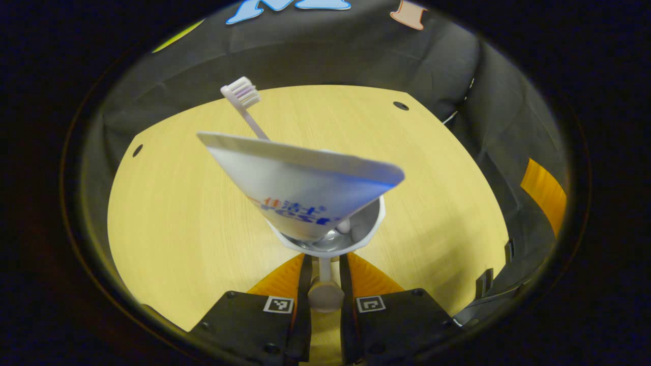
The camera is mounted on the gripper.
Query: Which is at less depth: the spot at pixel (372, 224) or the spot at pixel (409, 206)?
Result: spot at pixel (372, 224)
Query: Which is at less depth: the spot at pixel (383, 232) or the spot at pixel (209, 85)?
Result: spot at pixel (383, 232)
Query: Which is at less depth: the spot at pixel (248, 237) or the spot at pixel (390, 212)?
Result: spot at pixel (248, 237)
Query: Work out how far the spot at pixel (277, 95) is from the camera's viewpoint. Use cm. Just the number.
Result: 41.3
Query: Distance from the spot at pixel (372, 224) to the spot at pixel (277, 95) (cm)? Just the number.
Result: 50.1
